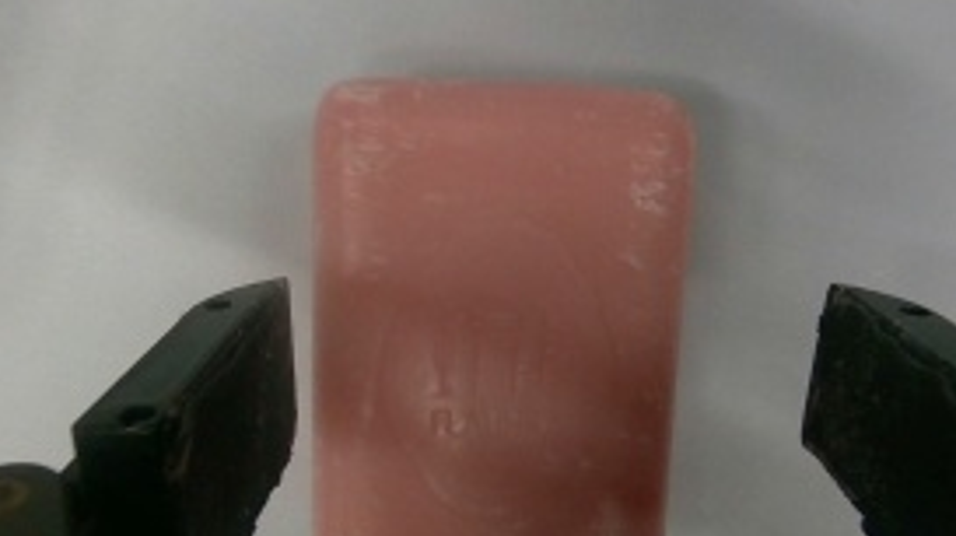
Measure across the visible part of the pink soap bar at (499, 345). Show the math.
Real span ≈ 5.1 cm
Edge pixels: (316, 345), (677, 345)
Span in the image = 677 − 316 = 361 px
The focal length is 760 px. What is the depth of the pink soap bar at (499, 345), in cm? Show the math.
Depth = focal length × real span ÷ span in the image = 760 × 5.1 ÷ 361 = 10.7 cm
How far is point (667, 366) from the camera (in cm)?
10.8
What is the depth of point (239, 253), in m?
0.131
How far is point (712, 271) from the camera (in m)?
0.135
